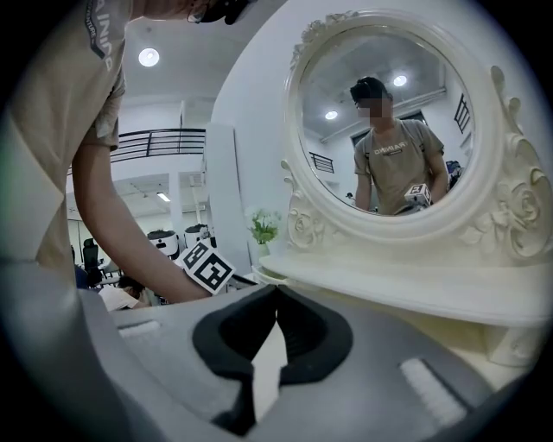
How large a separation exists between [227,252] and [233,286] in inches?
33.92

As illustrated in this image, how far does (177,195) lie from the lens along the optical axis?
2762 millimetres

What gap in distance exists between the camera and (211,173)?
1010 millimetres

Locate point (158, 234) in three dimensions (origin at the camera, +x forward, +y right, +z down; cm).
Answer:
(183.7, -208.2, 26.6)

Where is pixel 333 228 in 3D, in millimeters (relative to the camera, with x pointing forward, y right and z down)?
(323, 152, 23)

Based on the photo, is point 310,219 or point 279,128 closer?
point 310,219

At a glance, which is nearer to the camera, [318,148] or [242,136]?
[318,148]

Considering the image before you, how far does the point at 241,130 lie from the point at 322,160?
0.91 meters

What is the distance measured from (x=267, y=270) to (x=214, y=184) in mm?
918

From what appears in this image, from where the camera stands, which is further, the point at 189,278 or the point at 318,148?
the point at 318,148

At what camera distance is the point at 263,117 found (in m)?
0.62

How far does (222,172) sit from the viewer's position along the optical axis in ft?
3.46

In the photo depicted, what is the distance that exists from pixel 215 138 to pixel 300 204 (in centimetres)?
113.2

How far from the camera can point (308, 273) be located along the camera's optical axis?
0.28 metres

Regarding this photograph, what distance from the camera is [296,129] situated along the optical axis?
1.302 ft

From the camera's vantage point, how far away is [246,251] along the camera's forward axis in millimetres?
1120

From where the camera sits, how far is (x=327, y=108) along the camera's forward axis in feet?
1.05

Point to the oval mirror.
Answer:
[389, 122]
